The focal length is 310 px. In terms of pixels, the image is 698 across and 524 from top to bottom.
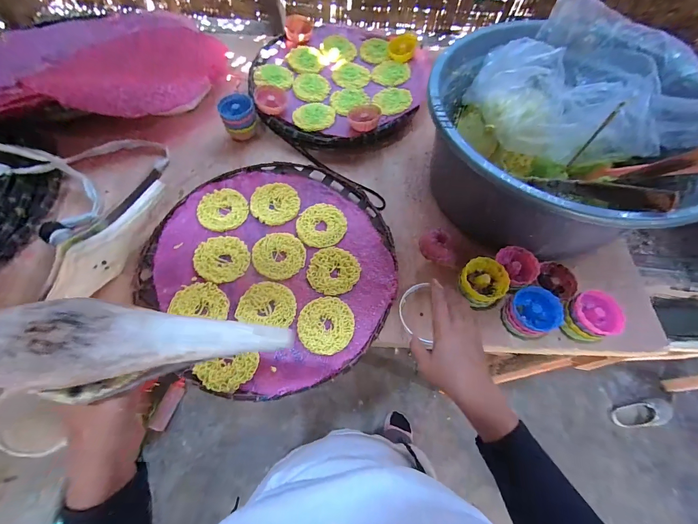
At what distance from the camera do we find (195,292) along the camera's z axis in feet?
1.450

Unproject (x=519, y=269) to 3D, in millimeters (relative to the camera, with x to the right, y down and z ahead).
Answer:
(254, 11, 456)

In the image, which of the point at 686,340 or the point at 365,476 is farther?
the point at 686,340

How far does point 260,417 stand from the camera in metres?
1.220

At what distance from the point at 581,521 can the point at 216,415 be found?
1220mm

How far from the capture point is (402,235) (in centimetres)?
52.3

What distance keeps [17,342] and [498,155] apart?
63.5cm

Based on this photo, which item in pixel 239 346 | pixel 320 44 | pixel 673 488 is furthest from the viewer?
pixel 673 488

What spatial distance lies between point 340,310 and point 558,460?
1.303 m

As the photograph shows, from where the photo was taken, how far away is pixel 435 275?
0.480m

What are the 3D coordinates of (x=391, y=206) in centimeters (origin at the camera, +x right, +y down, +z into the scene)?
(7.6, -10.1, 55.2)

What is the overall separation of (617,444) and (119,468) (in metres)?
1.612

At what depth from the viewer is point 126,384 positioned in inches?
9.31

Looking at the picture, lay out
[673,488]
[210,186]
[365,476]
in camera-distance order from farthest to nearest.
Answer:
[673,488] > [210,186] > [365,476]

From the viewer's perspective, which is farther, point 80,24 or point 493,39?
point 80,24

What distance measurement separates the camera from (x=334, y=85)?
62.7 cm

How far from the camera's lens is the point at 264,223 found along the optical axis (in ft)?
1.653

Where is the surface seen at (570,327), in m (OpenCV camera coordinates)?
(0.309, 0.091, 0.426)

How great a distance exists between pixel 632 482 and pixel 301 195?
5.199ft

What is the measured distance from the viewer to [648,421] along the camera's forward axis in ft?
3.790

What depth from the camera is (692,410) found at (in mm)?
1203

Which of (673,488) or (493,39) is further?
(673,488)

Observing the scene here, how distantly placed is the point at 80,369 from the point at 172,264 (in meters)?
0.280
